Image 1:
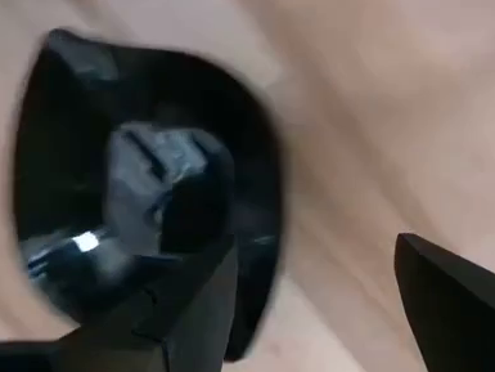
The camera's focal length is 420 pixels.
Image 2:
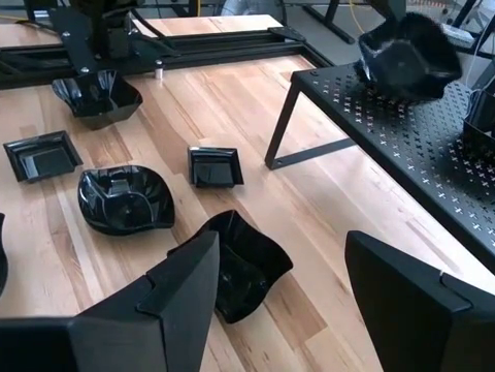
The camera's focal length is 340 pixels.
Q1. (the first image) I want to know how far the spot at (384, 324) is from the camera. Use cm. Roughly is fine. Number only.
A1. 15

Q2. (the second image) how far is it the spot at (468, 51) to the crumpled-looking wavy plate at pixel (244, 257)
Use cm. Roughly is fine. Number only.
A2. 367

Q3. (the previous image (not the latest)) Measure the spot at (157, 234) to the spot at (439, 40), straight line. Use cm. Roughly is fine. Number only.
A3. 11

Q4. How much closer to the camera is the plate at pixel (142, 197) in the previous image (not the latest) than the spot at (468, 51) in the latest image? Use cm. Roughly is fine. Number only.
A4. 291

